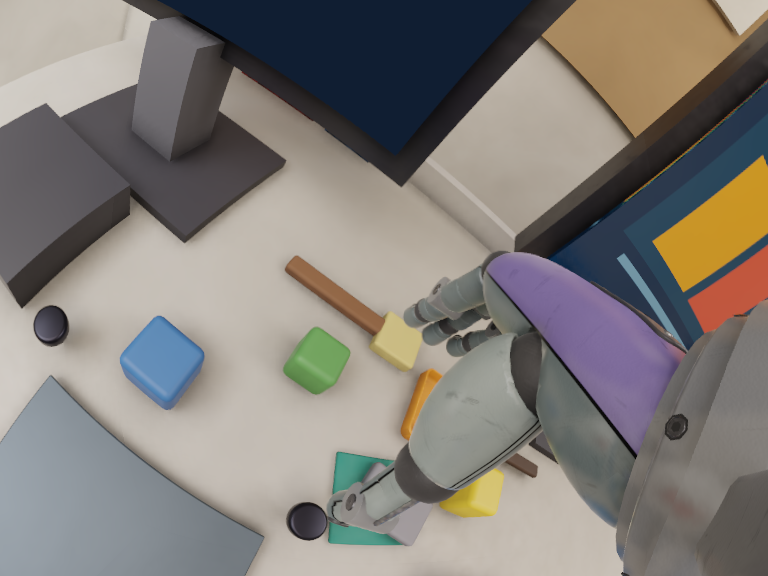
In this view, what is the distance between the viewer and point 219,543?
0.714 ft

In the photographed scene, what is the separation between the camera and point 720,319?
333mm

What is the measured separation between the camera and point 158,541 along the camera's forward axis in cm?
19.0

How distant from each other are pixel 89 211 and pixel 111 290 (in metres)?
0.084

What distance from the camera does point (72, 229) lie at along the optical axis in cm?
24.1

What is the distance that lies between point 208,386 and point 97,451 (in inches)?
5.06

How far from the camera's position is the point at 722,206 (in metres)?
0.256

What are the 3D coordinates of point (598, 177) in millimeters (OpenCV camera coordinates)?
(252, -130, 345)

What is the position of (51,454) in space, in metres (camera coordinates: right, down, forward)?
(-0.272, 0.136, 0.170)

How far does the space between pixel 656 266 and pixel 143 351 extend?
0.545 metres

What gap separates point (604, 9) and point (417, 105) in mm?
1022

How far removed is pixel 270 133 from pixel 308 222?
200 millimetres

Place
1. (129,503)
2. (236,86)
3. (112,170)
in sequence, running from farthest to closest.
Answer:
(236,86), (112,170), (129,503)

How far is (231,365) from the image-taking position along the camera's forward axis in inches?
12.81

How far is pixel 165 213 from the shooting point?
34.4cm

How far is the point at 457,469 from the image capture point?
82mm

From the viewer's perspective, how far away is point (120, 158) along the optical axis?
1.104ft

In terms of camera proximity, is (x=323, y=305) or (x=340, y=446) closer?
(x=340, y=446)

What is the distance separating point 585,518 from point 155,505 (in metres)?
0.683

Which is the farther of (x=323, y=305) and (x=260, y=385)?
(x=323, y=305)

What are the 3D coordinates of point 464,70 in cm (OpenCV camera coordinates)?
(6.5, -17.7, 24.2)

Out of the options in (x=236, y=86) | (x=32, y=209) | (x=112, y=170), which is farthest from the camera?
(x=236, y=86)

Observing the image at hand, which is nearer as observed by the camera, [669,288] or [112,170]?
[112,170]
